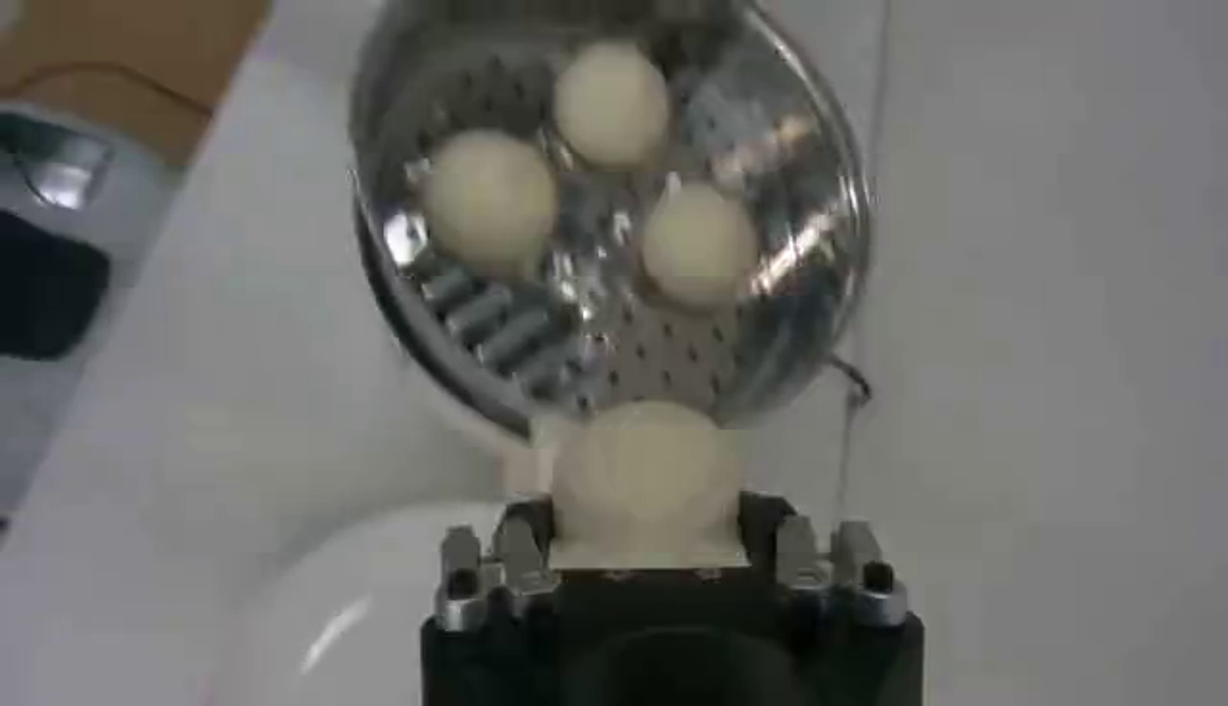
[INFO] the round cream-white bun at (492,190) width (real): 71 mm
